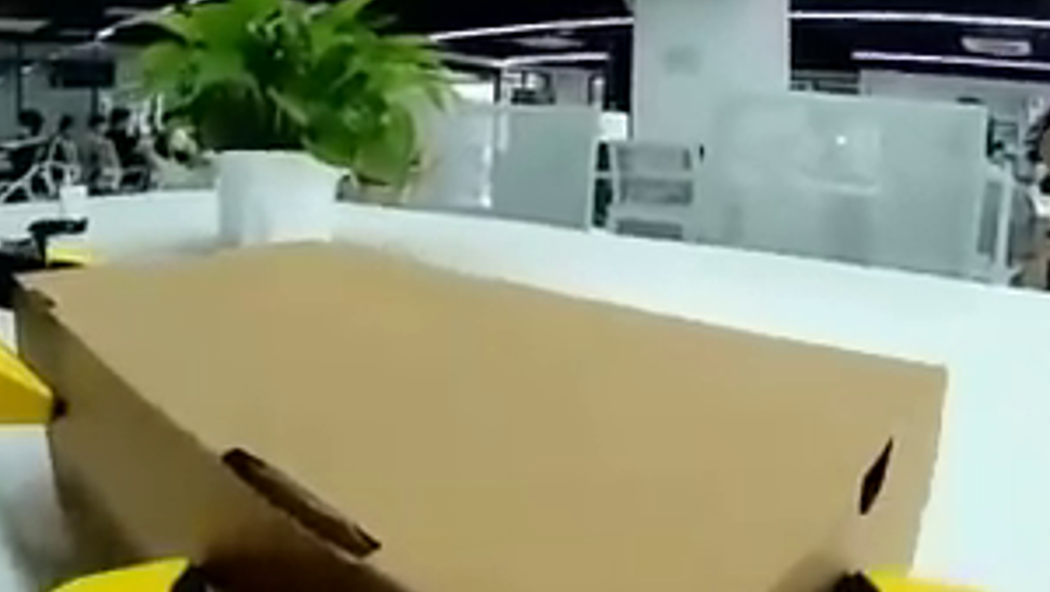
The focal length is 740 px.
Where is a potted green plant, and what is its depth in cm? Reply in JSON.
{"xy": [302, 92], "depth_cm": 75.4}
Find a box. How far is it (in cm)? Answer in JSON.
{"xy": [526, 541], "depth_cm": 9.5}
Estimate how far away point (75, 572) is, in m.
0.211
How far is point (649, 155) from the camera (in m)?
3.769
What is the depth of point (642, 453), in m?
0.120
